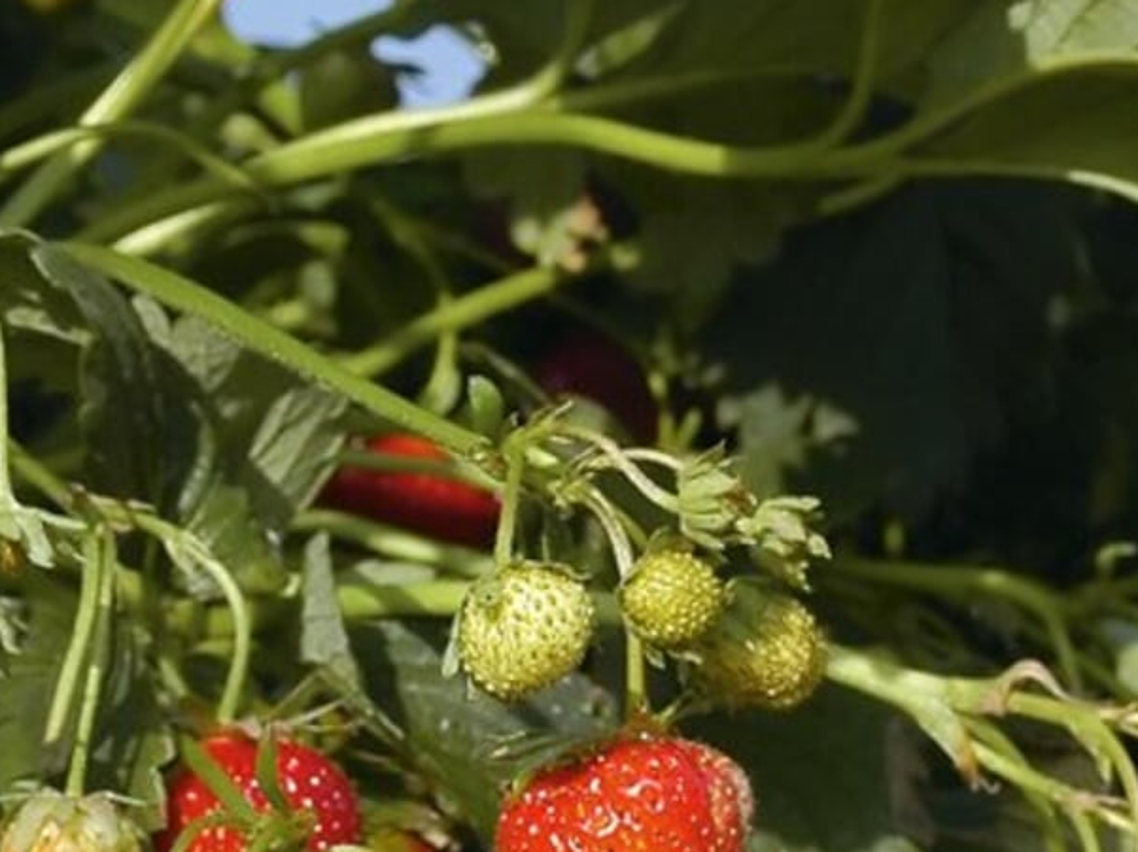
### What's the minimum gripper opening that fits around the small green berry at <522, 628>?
1.8 centimeters

